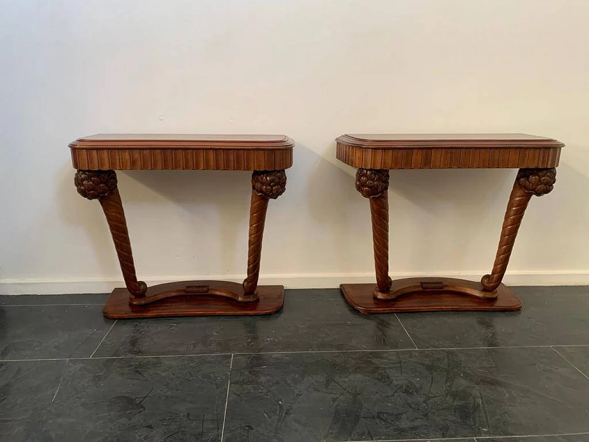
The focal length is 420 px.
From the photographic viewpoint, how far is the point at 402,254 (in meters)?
2.15

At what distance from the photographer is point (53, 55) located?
1807 mm

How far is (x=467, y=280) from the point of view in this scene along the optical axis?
215cm

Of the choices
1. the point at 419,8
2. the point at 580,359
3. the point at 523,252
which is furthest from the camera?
the point at 523,252

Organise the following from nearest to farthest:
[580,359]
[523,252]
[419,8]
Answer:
[580,359]
[419,8]
[523,252]

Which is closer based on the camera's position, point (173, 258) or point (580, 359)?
point (580, 359)

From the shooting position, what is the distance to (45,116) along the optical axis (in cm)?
186

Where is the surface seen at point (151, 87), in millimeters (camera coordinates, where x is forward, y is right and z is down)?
(1857, -628, -586)

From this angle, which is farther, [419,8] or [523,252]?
[523,252]

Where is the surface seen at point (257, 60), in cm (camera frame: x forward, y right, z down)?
(186, -16, -71)

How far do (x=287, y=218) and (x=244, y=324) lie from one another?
55cm

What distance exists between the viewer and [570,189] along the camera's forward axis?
211 cm

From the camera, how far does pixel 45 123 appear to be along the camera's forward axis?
6.12 feet

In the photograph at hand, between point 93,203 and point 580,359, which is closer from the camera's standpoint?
point 580,359

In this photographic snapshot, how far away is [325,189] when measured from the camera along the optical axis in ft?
6.66

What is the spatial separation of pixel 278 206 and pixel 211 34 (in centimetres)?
82

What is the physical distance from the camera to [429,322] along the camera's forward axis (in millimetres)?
1822

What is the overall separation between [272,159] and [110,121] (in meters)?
0.82

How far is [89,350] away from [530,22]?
2.31m

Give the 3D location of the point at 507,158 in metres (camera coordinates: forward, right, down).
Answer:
(1.66, 0.84, -0.25)

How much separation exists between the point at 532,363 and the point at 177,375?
4.18ft

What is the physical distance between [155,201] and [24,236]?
2.11 feet

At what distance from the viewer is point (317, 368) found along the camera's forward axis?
4.91 ft
